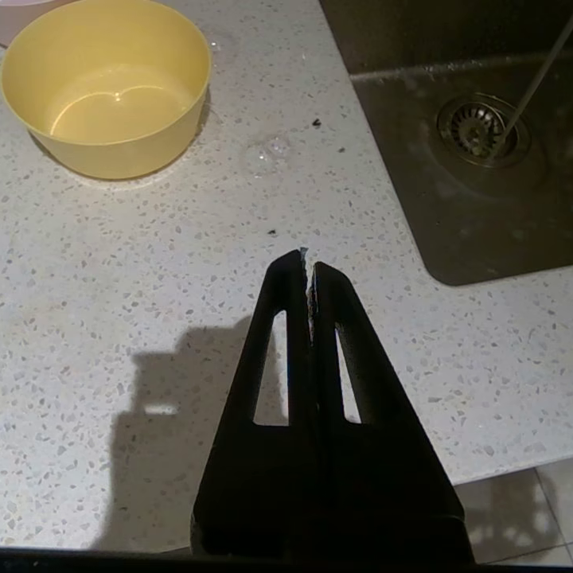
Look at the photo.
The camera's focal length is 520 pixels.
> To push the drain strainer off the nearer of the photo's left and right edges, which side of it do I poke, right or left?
left
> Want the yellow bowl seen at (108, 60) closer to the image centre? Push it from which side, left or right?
left
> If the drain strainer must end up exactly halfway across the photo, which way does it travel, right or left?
left
